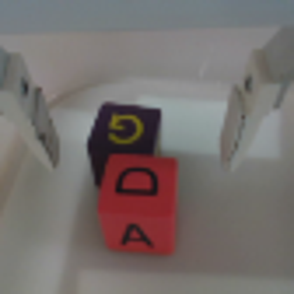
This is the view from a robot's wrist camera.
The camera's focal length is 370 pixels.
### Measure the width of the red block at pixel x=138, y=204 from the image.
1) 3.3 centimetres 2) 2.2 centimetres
1

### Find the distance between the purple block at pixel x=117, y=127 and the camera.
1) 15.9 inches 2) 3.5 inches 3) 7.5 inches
3

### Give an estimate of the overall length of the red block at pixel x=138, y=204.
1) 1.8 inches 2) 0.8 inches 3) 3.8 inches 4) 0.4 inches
1

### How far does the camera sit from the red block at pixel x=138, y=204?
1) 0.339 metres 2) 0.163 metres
2

